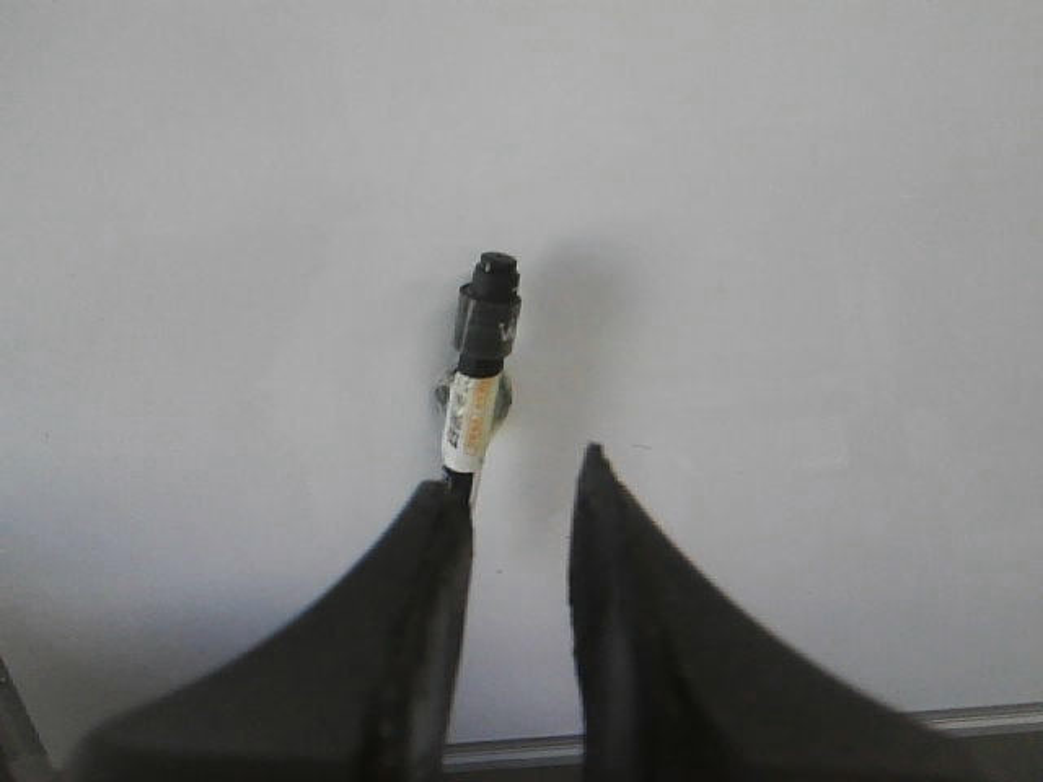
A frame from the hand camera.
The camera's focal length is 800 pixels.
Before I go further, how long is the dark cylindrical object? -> 0.043 m
